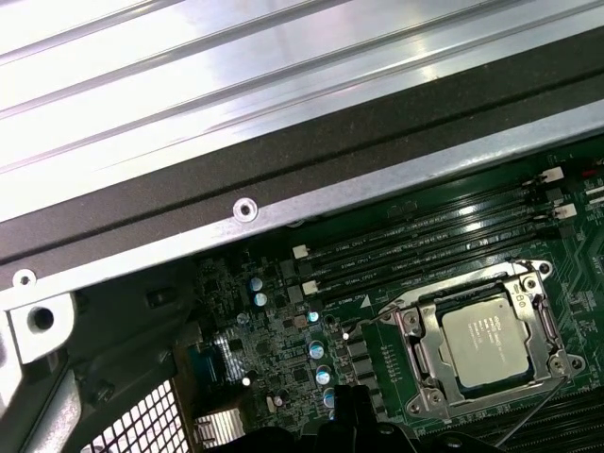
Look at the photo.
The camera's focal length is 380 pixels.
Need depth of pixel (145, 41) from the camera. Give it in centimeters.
About 25.8 cm.

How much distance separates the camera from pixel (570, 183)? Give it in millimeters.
About 195 mm.

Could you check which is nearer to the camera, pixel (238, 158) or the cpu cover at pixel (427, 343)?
Pixel (238, 158).

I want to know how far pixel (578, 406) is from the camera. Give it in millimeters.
About 206 mm.

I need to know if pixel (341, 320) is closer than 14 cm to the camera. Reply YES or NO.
NO.

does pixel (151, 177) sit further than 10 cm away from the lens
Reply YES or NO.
NO.

